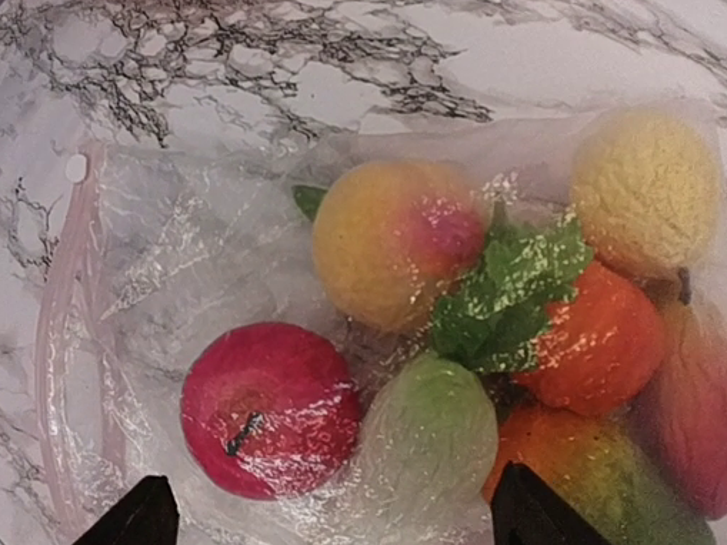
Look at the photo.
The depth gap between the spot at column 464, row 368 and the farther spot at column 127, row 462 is 7.0 cm.
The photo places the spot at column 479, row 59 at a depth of 27.8 cm.
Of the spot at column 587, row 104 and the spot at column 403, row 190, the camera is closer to the spot at column 403, row 190.
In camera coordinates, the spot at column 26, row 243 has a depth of 28.9 cm.
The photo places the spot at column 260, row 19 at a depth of 31.2 cm.
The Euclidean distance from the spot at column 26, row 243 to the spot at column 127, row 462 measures 17.4 cm.
